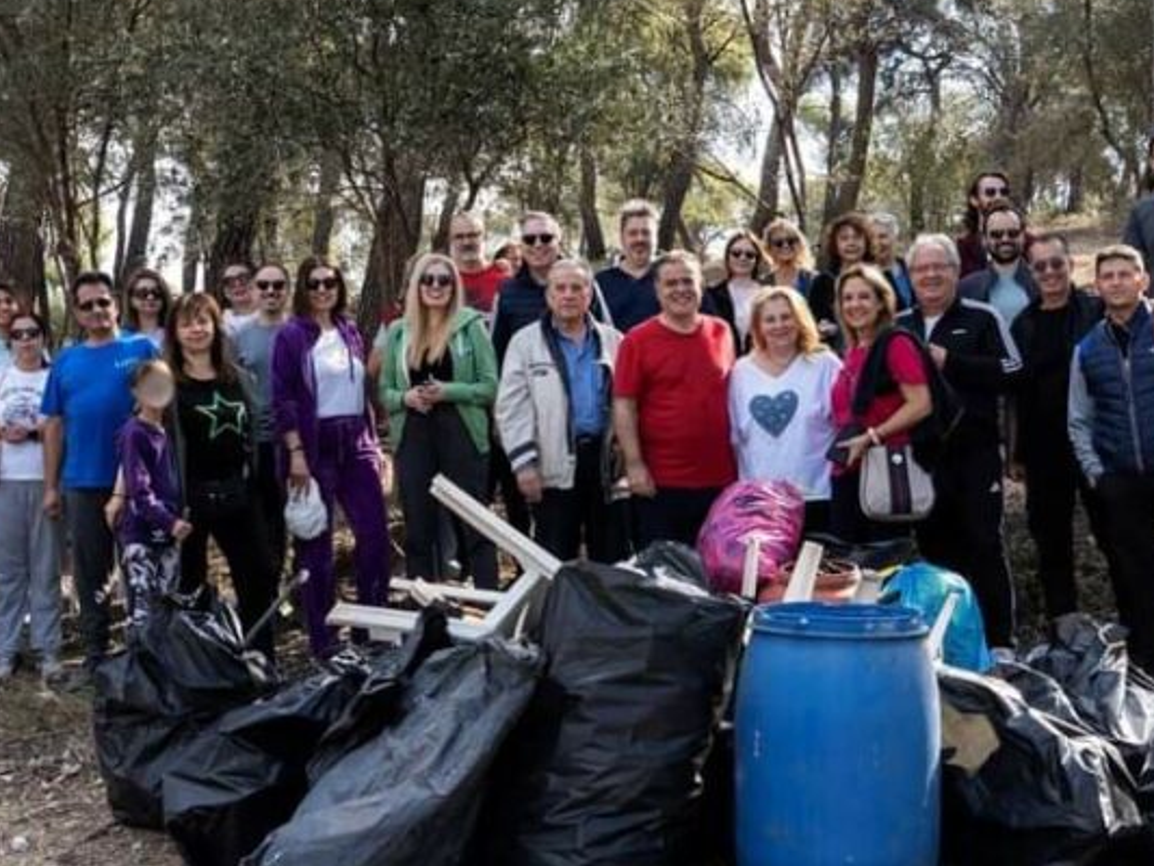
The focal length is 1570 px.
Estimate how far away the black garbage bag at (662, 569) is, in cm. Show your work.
Endpoints: (625, 565), (708, 583)
Actual size ≈ 26.3 cm
Apparent size = √((708 - 625)² + (583 - 565)²) = 85 px
Depth = focal length × actual size / apparent size = 1570 × 26.3 / 85 = 485.8 cm
